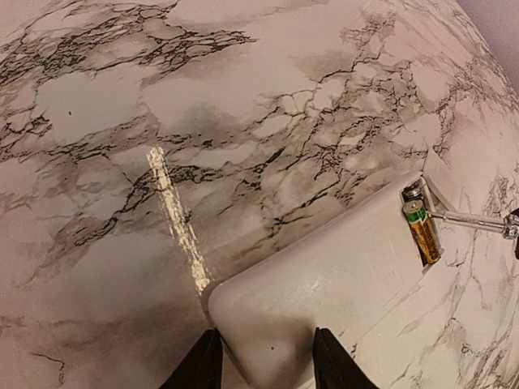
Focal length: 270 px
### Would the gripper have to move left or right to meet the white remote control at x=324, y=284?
right

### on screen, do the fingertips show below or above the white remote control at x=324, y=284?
below

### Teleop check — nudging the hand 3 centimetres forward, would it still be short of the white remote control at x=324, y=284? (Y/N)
N

